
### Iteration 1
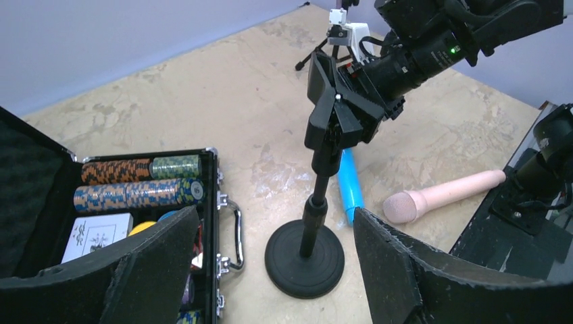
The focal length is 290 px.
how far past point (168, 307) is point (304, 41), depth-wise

0.675 m

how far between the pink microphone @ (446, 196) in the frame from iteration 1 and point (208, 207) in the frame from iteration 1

0.357 m

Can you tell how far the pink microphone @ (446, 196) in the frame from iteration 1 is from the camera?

0.447 m


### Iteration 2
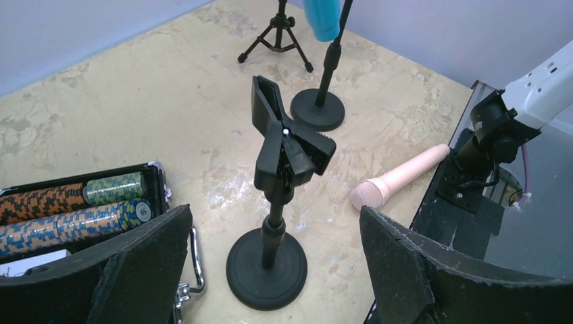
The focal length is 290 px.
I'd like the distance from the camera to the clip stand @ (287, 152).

0.173 m

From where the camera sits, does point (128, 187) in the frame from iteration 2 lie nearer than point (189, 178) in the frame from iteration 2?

yes

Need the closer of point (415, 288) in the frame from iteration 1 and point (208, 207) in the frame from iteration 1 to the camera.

point (415, 288) in the frame from iteration 1

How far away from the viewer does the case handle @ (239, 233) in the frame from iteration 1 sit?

0.413 m

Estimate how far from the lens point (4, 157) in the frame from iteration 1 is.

0.358 m

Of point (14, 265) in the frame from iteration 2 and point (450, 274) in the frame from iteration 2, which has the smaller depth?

point (450, 274) in the frame from iteration 2

